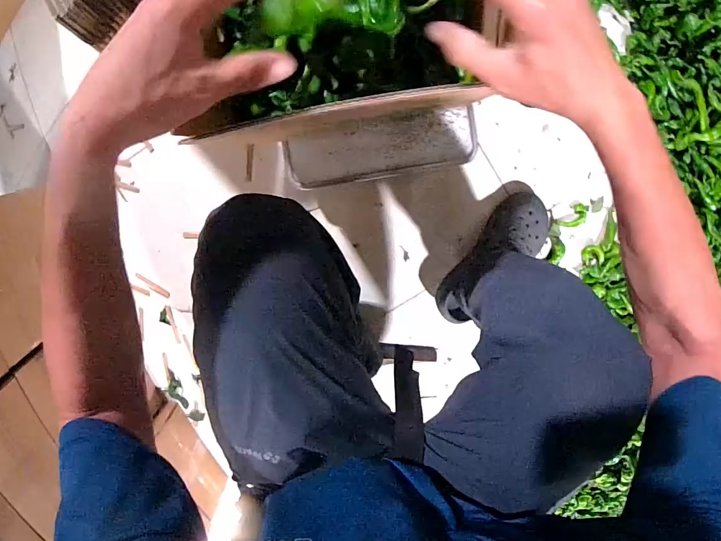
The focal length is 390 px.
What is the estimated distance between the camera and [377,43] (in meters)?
0.362

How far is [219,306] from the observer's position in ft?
0.987

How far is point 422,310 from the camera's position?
73.9cm

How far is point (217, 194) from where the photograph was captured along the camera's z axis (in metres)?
0.685

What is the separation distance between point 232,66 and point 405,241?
533 mm

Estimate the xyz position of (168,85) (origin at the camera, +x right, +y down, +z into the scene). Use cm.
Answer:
(-10.3, -9.1, 16.8)

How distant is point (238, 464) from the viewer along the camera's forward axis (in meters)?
0.367

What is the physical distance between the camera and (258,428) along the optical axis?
324 millimetres

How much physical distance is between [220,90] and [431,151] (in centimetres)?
41.0

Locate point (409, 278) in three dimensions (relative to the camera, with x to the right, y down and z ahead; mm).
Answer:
(89, 14, 712)

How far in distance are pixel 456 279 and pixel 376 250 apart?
0.150 m

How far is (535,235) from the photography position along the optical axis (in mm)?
623

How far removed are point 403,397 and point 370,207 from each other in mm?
340

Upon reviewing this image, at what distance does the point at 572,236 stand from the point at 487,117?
283 mm

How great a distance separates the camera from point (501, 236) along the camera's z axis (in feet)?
2.044

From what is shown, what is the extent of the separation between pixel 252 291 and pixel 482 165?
0.496 meters

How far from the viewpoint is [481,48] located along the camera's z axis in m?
0.203

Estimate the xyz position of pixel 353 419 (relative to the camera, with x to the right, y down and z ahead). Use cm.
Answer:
(-1.0, 15.1, 37.5)
